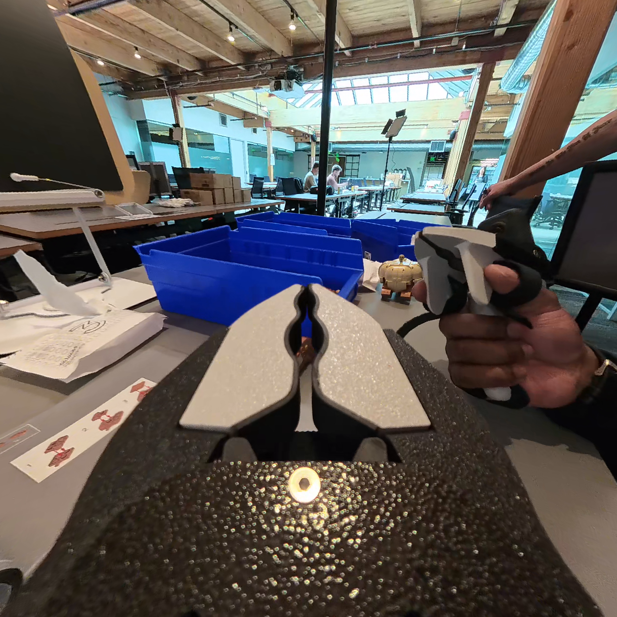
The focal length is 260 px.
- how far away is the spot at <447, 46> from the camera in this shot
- 418.9 cm.
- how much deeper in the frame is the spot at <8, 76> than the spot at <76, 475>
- 16.8 cm.
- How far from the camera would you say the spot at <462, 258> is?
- 19.5 cm.
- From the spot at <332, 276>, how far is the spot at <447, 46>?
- 600.8 cm.
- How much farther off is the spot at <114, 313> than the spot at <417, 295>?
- 11.4 cm.
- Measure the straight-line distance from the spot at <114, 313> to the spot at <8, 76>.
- 35.5 cm.
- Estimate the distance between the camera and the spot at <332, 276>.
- 48.4 cm.
